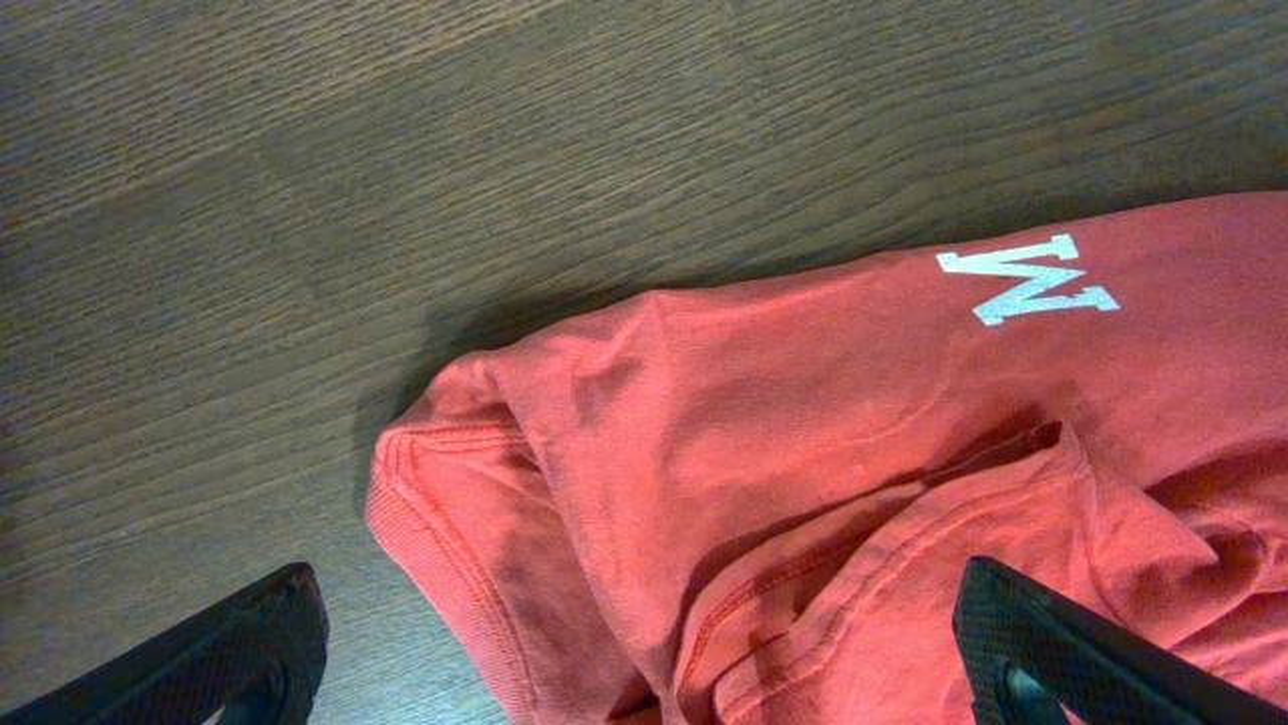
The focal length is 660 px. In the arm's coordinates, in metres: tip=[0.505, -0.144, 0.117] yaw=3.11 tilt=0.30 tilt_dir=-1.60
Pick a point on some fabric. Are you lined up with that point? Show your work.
Fabric: pixel (695, 486)
Where the gripper would land: (642, 425)
Error right in the picture: about 0.017 m
Error up in the picture: about -0.021 m
Picture right, in the arm's axes = (cos(yaw), sin(yaw)) = (cos(3.11), sin(3.11)) = (-1.000, 0.032)
Picture up, in the arm's axes = (-sin(yaw), cos(yaw)) = (-0.032, -1.000)
Move = error right * picture right + error up * picture up = 0.017 * (-1.000, 0.032) + (-0.021) * (-0.032, -1.000) = (-0.016, 0.022) m
New position = tip + move = (0.505, -0.144) + (-0.016, 0.022) = (0.489, -0.122) m
Distance to move = sqrt((-0.016)^2 + 0.022^2) = 0.027 m
Lined up (within 0.02 m)? 0.027 >= 0.02, so no
